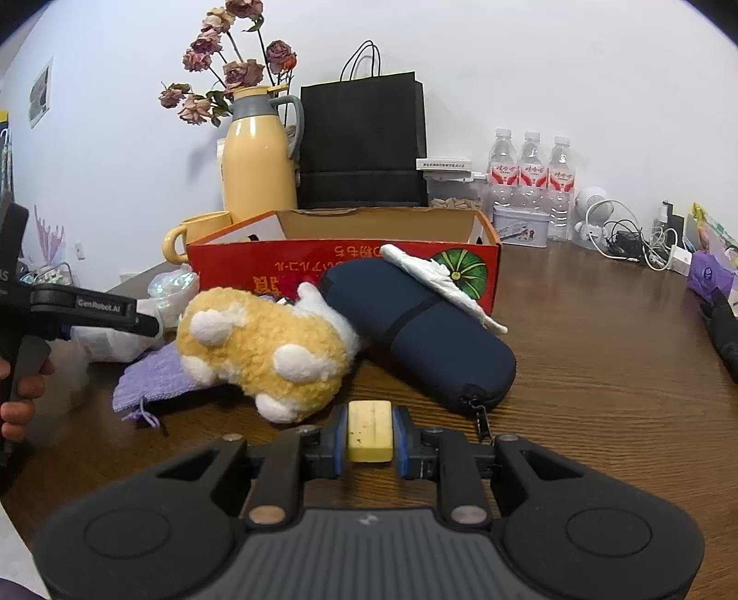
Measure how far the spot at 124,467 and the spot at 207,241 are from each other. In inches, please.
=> About 11 in
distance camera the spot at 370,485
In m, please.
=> About 0.15 m
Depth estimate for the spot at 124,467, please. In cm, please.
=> About 15 cm
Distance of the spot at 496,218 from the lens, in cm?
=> About 57 cm
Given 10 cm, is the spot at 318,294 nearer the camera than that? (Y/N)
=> N
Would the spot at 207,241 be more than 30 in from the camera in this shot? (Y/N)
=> N
